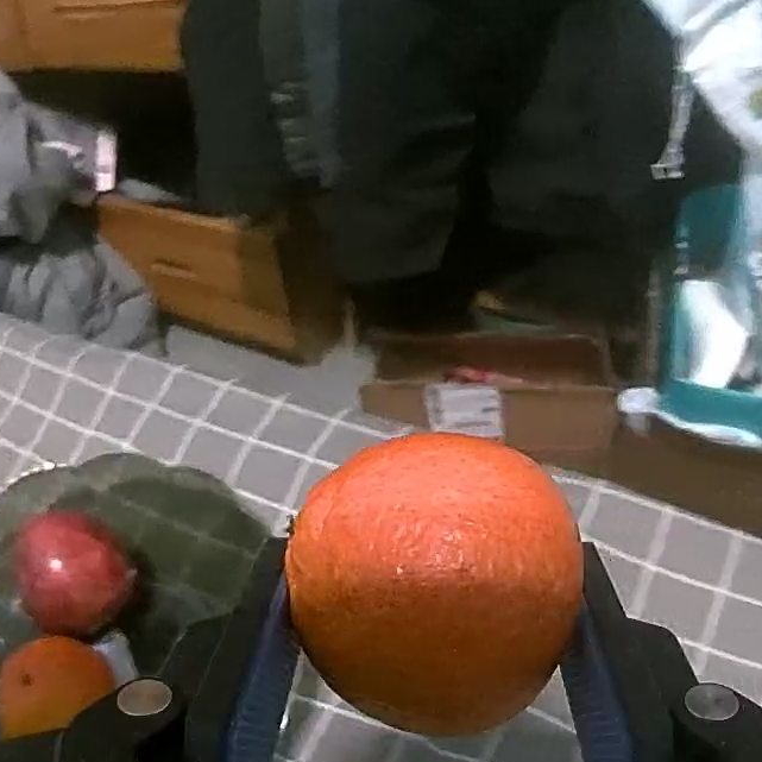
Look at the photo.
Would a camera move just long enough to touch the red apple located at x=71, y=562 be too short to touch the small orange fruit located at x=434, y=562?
No
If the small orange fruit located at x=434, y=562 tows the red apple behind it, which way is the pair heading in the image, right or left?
Right
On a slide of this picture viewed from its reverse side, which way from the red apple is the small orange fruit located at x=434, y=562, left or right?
Left
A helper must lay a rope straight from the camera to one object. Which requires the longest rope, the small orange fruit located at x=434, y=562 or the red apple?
The red apple
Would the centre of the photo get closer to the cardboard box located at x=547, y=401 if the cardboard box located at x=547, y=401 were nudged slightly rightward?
No
